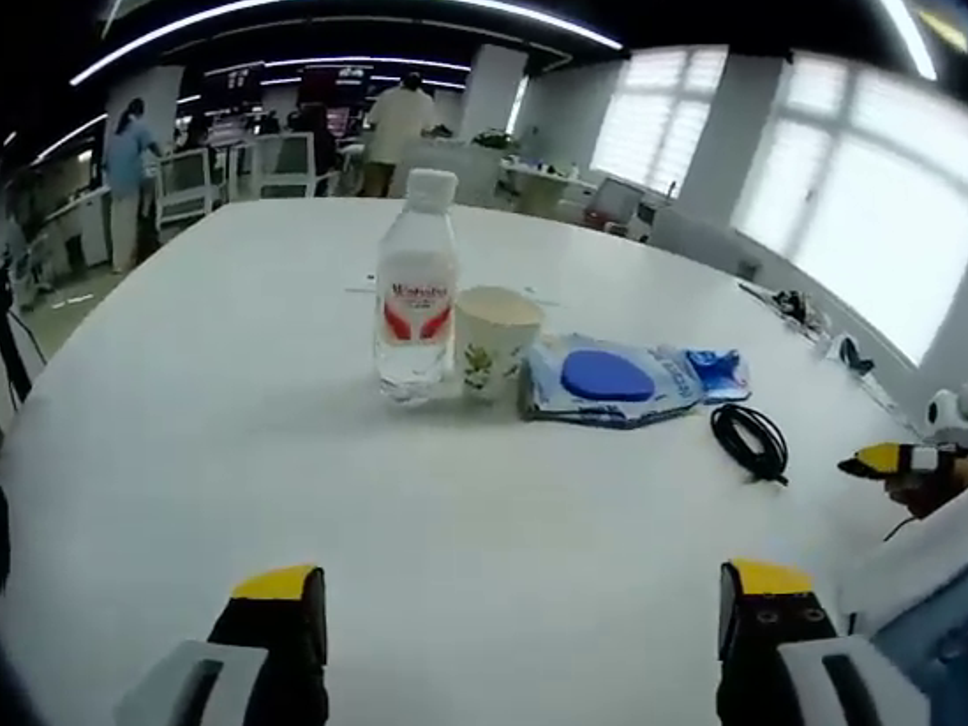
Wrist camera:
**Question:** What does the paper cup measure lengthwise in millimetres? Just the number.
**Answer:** 93

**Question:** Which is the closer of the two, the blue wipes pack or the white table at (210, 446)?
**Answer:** white table

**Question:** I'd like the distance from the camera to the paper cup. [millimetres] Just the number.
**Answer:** 270

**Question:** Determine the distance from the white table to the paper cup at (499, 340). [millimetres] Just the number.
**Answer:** 235

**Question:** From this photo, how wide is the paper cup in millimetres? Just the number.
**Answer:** 58

